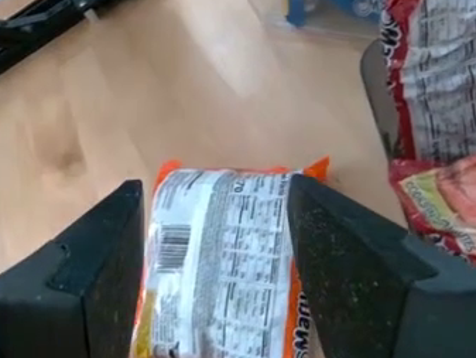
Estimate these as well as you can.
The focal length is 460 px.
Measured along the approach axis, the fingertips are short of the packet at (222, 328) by 4 inches.
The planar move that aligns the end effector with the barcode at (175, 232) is 0 inches to the left and 4 inches down.
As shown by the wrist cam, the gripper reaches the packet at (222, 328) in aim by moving down.
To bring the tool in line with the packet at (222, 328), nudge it right.
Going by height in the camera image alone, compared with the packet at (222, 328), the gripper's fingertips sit higher.
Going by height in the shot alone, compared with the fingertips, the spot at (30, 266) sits lower.
